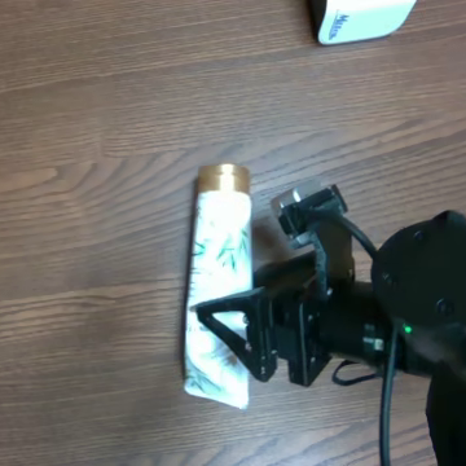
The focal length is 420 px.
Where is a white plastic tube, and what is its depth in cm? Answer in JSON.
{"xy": [218, 259], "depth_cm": 36.2}
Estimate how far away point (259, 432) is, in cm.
38.3
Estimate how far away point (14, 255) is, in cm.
39.9
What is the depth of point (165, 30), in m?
0.432
